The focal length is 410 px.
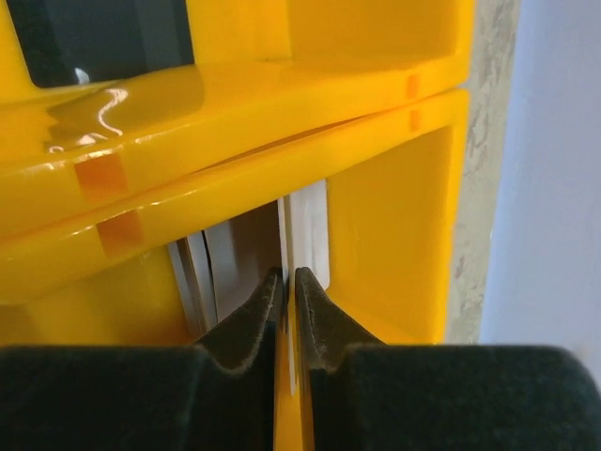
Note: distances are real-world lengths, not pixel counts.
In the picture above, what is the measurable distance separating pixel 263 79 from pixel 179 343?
0.12m

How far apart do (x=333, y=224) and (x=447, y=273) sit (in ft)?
0.18

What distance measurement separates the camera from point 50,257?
0.195ft

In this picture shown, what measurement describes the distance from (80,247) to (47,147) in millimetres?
16

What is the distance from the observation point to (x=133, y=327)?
157 millimetres

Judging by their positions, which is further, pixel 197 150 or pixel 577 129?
pixel 577 129

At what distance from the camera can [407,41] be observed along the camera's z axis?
0.14m

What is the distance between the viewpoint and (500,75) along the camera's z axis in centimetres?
34.4

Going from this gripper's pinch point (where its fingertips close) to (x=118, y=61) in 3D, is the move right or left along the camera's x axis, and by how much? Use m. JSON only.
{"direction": "left", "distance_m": 0.053}

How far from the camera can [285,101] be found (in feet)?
0.28

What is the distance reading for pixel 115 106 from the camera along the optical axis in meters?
0.10

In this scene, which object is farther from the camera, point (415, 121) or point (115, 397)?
point (415, 121)

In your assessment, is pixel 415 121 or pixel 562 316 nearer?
pixel 415 121

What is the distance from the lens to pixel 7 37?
0.11m

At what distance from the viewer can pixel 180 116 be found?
73 mm

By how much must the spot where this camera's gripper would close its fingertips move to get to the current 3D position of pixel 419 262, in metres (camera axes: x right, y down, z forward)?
(0.053, -0.003, 0.018)

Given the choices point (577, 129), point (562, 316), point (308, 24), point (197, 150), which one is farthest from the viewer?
point (562, 316)

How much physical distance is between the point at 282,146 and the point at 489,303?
1.545 feet

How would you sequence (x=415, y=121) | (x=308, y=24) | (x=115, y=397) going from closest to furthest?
(x=115, y=397) → (x=415, y=121) → (x=308, y=24)

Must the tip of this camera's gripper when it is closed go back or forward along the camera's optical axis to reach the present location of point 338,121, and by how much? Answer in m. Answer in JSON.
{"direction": "back", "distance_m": 0.049}

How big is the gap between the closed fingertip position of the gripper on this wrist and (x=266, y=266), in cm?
2.0

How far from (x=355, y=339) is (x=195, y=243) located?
8.8 centimetres

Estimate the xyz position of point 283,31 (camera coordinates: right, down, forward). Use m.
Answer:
(-0.007, -0.081, 0.170)

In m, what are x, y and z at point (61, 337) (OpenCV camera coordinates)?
(-0.083, 0.039, 0.138)

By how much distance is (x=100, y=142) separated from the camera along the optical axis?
0.205 ft

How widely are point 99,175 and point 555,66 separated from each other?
0.42 m

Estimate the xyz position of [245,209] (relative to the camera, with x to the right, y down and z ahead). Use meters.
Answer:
(-0.011, -0.003, 0.084)
